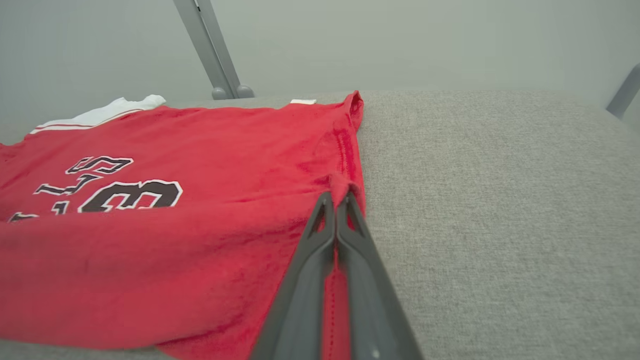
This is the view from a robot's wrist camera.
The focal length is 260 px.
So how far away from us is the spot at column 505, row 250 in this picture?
15.2 cm
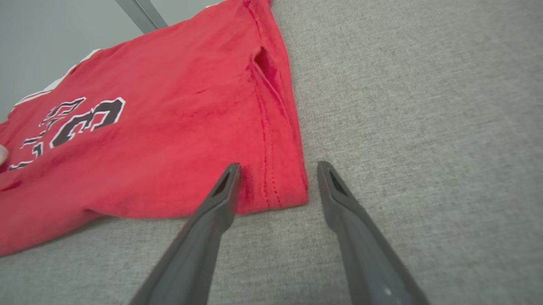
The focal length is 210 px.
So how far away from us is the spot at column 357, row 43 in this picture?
13.8 cm
